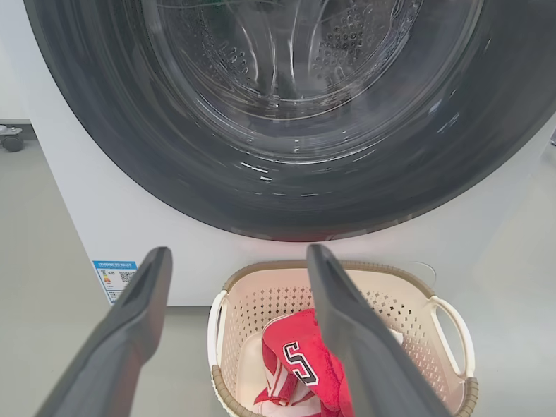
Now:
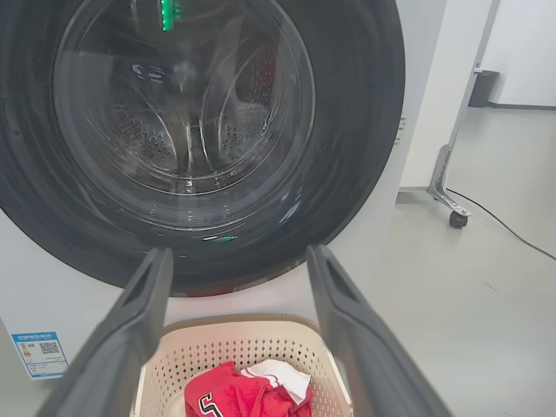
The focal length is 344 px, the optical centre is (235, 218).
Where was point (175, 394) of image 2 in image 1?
[251, 334]
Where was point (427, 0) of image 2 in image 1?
out of view
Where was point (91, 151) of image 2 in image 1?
[177, 59]
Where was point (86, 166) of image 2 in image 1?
[171, 78]
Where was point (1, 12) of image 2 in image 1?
out of view
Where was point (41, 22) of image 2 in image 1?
out of view
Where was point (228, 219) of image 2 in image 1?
[333, 148]
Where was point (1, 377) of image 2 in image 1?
[83, 299]
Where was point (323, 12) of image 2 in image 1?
out of view
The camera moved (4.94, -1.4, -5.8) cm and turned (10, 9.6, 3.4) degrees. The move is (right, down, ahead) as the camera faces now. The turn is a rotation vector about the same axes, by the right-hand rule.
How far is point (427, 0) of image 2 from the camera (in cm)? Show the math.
Same point in image 1: out of view, so can't triangulate
Estimated depth ≈ 37.7 cm
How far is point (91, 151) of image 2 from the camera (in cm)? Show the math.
Same point in image 1: (177, 59)
Lens distortion: small
Without the rotation = (177, 59) rotated by (-10, -9.6, -3.4) degrees = (113, 127)
Parallax in y = 127 - 151 = -24 px
Pixels from centre = 127 - 218 = -91 px
Depth = (focal length · move down - pixels from centre · move ahead) / parallax = (344 · (-1.4) - (-91) · (-5.8)) / (-24) = (-481.6 - 527.8) / (-24) = -1009.4 / (-24) = 42.1 cm
